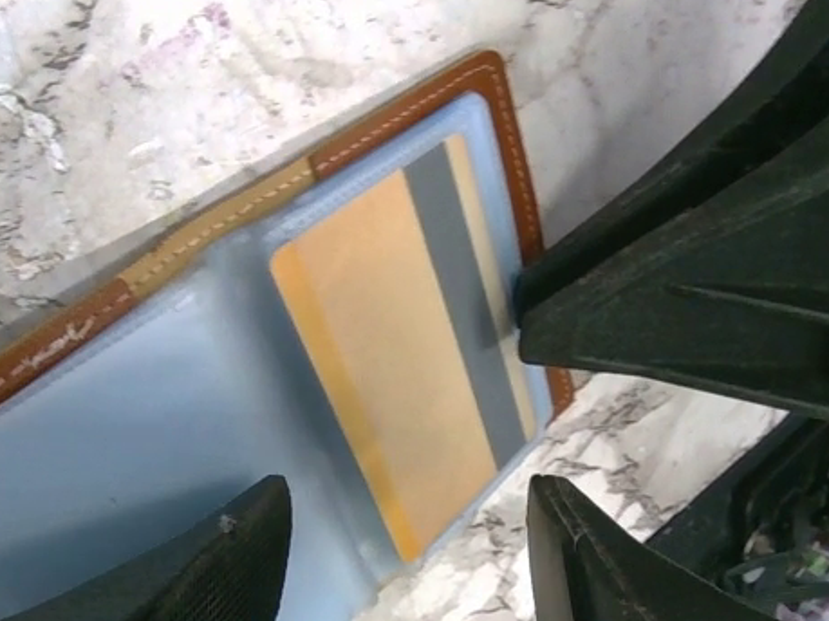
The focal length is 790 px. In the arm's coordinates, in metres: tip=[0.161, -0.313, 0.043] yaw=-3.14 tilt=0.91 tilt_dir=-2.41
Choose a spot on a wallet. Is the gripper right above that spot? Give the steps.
Wallet: pixel (293, 349)
Spot straight below the gripper: (336, 458)
Gap right in the picture: about -0.009 m
Gap up in the picture: about 0.026 m
Picture right, in the arm's axes = (cos(yaw), sin(yaw)) = (cos(-3.14), sin(-3.14)) = (-1.000, -0.002)
Picture up, in the arm's axes = (-sin(yaw), cos(yaw)) = (0.002, -1.000)
Move = gap right * picture right + gap up * picture up = -0.009 * (-1.000, -0.002) + 0.026 * (0.002, -1.000) = (0.009, -0.026) m
Target = tip + move = (0.161, -0.313) + (0.009, -0.026) = (0.170, -0.339) m
Distance to move = sqrt(0.009^2 + (-0.026)^2) = 0.028 m
Lined up (within 0.02 m)? 0.028 >= 0.02, so no
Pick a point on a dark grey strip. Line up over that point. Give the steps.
Dark grey strip: pixel (430, 177)
Spot straight below the gripper: (336, 458)
Gap right in the picture: about 0.026 m
Gap up in the picture: about 0.056 m
Picture right, in the arm's axes = (cos(yaw), sin(yaw)) = (cos(-3.14), sin(-3.14)) = (-1.000, -0.002)
Picture up, in the arm's axes = (-sin(yaw), cos(yaw)) = (0.002, -1.000)
Move = gap right * picture right + gap up * picture up = 0.026 * (-1.000, -0.002) + 0.056 * (0.002, -1.000) = (-0.026, -0.056) m
Target = tip + move = (0.161, -0.313) + (-0.026, -0.056) = (0.135, -0.369) m
Distance to move = sqrt((-0.026)^2 + (-0.056)^2) = 0.062 m
Lined up before the move (within 0.02 m)? 0.062 >= 0.02, so no
